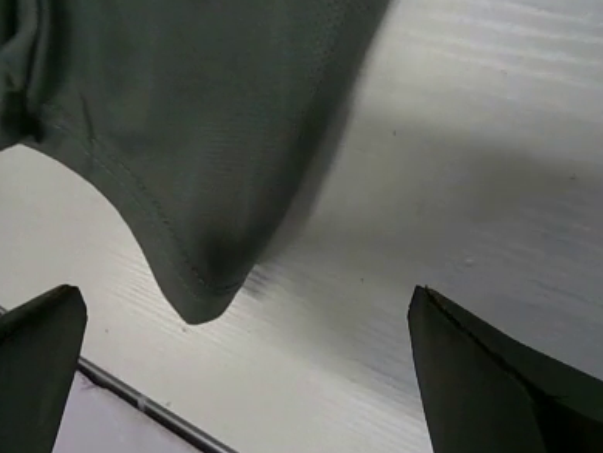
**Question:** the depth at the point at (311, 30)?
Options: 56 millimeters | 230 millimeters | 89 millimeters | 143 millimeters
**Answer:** 143 millimeters

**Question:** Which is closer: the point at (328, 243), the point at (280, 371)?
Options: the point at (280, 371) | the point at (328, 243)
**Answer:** the point at (328, 243)

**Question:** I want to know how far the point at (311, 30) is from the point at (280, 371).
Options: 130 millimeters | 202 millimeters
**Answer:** 130 millimeters

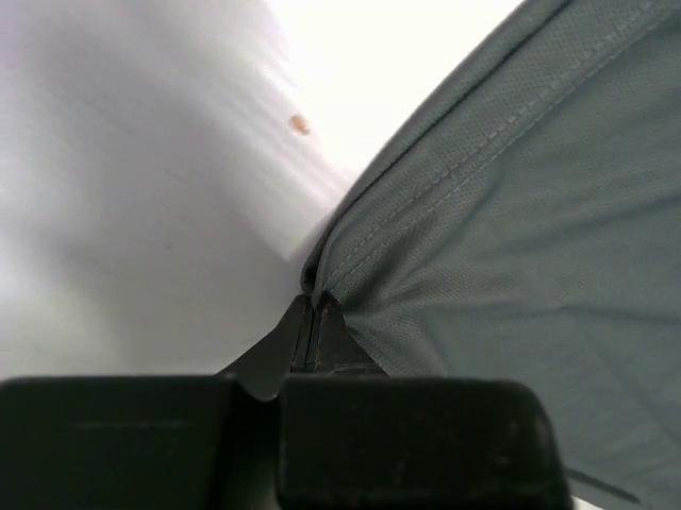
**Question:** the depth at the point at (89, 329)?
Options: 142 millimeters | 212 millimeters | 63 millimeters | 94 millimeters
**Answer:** 142 millimeters

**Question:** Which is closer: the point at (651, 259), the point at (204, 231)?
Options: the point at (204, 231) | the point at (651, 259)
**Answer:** the point at (204, 231)

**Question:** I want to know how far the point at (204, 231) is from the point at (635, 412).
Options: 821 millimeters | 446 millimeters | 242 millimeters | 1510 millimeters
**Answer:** 242 millimeters

